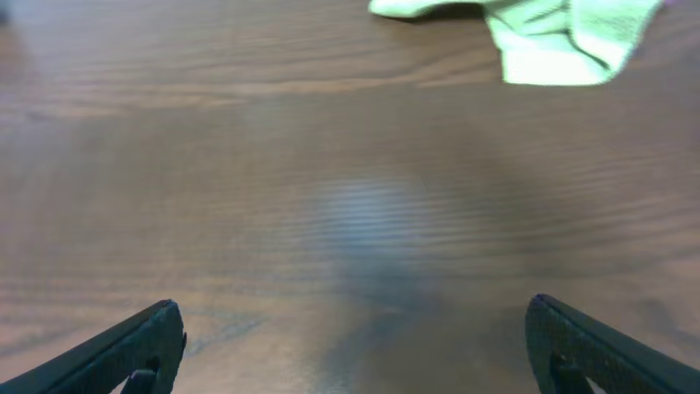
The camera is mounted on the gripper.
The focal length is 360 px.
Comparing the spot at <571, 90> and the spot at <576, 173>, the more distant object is the spot at <571, 90>.
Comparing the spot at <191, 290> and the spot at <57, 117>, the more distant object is the spot at <57, 117>.
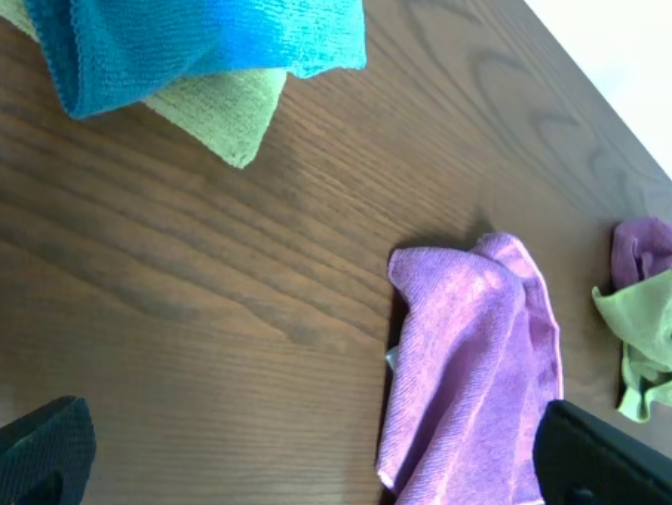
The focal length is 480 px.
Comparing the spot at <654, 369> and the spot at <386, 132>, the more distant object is the spot at <654, 369>.
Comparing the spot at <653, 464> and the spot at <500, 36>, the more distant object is the spot at <500, 36>.
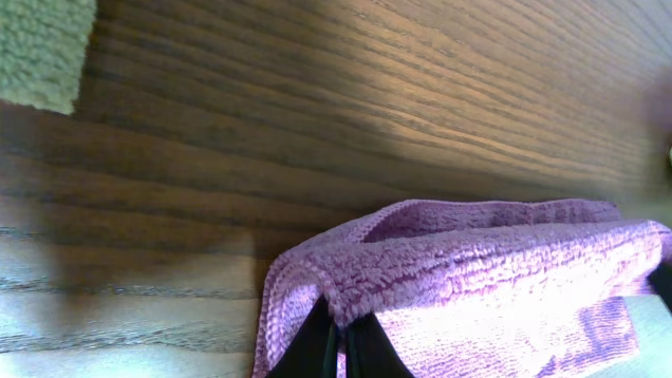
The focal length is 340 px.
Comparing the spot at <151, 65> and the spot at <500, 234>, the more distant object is the spot at <500, 234>.
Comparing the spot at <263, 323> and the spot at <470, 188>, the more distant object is the spot at <470, 188>.
